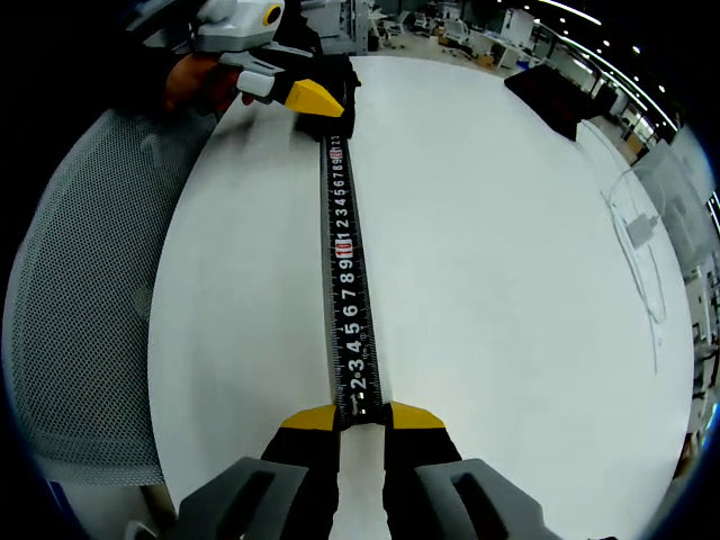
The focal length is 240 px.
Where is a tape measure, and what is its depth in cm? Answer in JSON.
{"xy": [349, 315], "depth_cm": 12.0}
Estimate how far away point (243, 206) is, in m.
0.175
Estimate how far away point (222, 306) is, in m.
0.146
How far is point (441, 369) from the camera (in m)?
0.134
